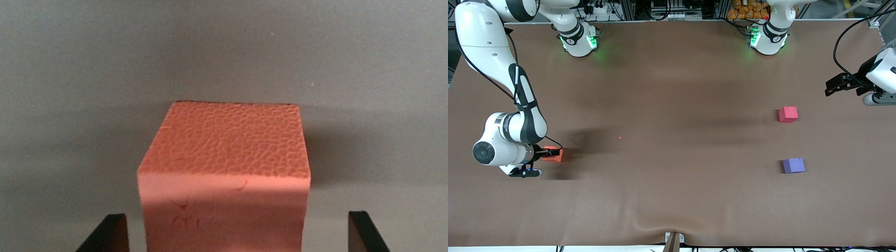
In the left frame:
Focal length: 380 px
How far apart are the jaw tips and the orange block at [226, 202] in m? -> My estimate: 0.034 m.
